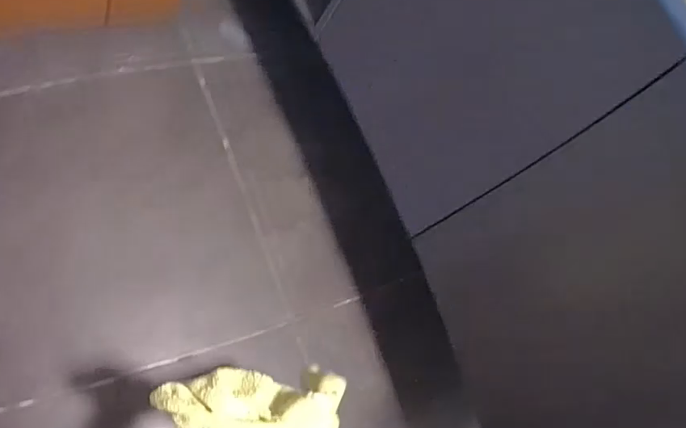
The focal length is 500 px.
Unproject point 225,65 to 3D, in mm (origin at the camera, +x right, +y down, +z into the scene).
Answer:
(-260, -342, 1087)

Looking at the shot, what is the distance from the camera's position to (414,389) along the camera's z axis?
3.229 feet

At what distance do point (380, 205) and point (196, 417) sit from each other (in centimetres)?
65.4

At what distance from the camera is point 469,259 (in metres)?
0.71

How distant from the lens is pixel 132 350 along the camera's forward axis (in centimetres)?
78.4

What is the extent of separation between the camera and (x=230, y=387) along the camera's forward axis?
393 mm

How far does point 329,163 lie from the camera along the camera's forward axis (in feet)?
3.35

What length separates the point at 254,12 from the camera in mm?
1151

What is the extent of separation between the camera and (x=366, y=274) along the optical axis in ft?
3.32

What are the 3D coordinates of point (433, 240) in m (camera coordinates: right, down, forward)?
(0.141, 0.040, 0.767)

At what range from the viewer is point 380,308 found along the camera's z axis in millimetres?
1002

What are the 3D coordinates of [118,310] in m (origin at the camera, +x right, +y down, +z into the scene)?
(-0.395, 0.174, 0.811)

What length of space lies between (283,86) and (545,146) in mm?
675

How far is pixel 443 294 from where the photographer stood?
0.77 meters
